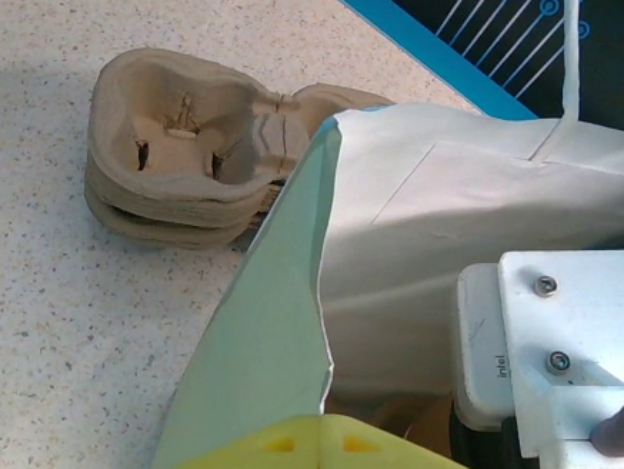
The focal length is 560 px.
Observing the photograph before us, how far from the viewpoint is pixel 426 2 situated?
0.593m

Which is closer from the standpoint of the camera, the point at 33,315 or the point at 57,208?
the point at 33,315

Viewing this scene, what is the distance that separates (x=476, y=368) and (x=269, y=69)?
1.329ft

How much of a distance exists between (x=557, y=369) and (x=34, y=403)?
286 millimetres

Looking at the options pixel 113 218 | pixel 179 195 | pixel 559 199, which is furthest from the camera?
pixel 113 218

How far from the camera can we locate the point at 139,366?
13.25 inches

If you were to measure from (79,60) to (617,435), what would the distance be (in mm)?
434

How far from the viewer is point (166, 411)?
1.082ft

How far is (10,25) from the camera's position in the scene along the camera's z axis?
0.422 metres

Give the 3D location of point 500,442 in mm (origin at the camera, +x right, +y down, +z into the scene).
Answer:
(46, 51, 135)

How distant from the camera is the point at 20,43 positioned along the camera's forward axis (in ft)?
1.368

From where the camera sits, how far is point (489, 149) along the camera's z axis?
154mm

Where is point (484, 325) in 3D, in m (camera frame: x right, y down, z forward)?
(0.043, 0.023, 0.138)

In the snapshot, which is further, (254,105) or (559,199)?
(254,105)

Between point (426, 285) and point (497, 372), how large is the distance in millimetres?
76

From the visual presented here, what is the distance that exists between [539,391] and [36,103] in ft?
1.283

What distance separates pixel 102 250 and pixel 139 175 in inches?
3.79

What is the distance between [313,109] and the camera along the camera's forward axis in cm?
36.5

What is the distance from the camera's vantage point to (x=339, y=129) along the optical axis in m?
0.136

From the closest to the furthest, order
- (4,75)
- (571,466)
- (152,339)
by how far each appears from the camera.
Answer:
(571,466), (152,339), (4,75)

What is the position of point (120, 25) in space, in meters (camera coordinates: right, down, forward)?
(-0.158, -0.172, 0.458)

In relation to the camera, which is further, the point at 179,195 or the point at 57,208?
the point at 57,208

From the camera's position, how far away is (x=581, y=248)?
0.629 feet
